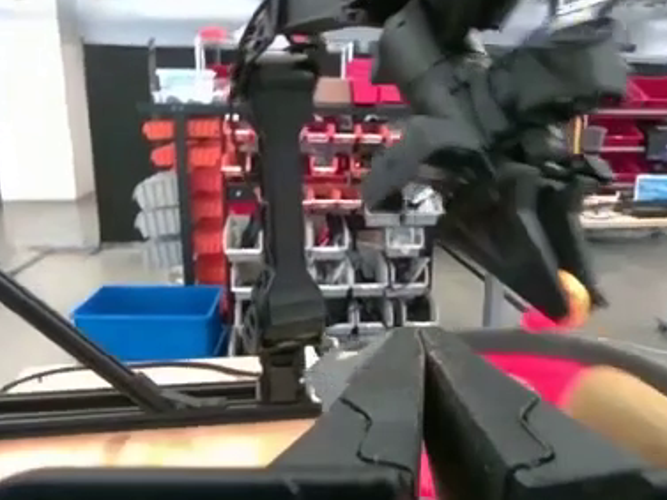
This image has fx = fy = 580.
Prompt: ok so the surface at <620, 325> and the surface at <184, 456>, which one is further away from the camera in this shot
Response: surface at <620, 325>

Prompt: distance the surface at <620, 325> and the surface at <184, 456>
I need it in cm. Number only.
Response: 320.8

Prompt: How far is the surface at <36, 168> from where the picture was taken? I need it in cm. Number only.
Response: 527.8

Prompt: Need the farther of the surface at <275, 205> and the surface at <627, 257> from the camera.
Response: surface at <627, 257>

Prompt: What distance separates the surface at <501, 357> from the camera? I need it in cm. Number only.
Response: 36.2

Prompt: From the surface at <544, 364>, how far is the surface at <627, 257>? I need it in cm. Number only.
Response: 492.9

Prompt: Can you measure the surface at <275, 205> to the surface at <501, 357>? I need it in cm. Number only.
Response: 33.5

